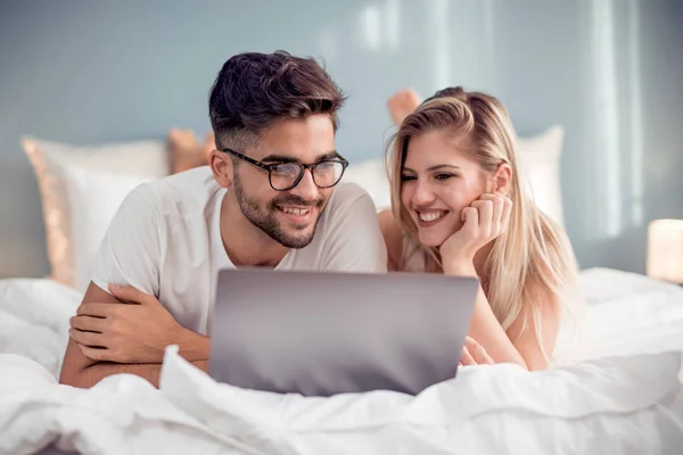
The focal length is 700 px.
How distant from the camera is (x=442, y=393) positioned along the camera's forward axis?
1.06 metres

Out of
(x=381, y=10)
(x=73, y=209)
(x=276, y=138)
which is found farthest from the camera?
(x=381, y=10)

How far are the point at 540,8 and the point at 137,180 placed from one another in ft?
7.00

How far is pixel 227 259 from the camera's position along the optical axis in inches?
64.1

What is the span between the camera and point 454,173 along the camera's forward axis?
1747 mm

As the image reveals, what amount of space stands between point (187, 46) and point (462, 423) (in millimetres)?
2412

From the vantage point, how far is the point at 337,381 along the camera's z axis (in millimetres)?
1108

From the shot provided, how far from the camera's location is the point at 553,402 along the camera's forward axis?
1.05 metres

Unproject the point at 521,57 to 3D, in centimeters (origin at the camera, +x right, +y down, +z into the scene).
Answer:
(89, -84, 343)

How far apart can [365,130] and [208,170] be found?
1.49 m

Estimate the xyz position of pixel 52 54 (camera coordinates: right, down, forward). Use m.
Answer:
(-1.19, -0.72, 2.87)

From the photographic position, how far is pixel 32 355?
1674 millimetres

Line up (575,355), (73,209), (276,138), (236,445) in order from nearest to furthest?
1. (236,445)
2. (276,138)
3. (575,355)
4. (73,209)

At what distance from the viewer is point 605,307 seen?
219 centimetres

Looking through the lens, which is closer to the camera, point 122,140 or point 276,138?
point 276,138

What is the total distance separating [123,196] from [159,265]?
1024mm

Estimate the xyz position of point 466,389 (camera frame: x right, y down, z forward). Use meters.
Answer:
(0.19, 0.24, 1.04)

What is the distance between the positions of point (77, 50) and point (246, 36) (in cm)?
71

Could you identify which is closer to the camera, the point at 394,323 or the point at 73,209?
the point at 394,323

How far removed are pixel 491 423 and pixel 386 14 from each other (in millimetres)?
2579

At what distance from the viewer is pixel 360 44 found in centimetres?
321

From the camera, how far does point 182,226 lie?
5.39 feet

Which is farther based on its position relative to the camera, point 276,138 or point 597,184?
point 597,184
